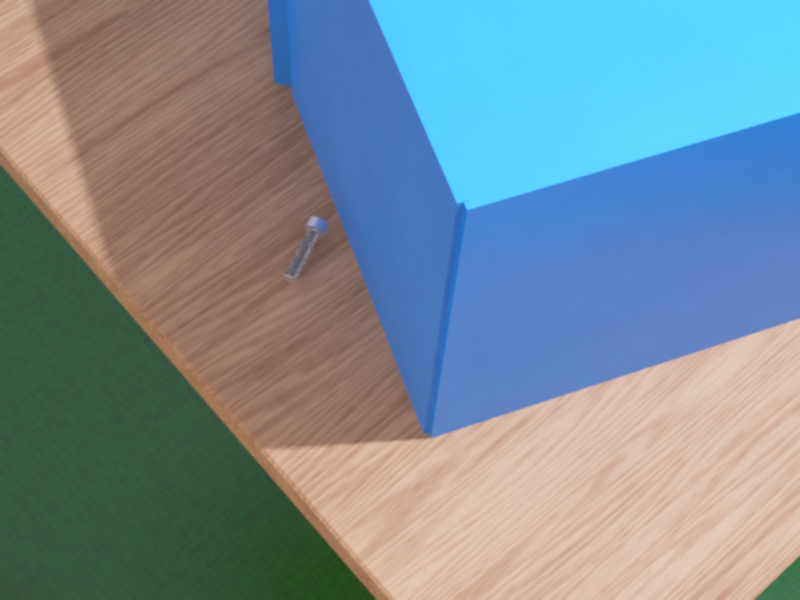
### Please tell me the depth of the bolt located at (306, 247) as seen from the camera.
74 cm

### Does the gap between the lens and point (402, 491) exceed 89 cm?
No

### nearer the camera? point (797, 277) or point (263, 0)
Point (797, 277)

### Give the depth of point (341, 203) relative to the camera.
74 cm

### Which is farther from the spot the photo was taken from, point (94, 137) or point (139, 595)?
Point (139, 595)

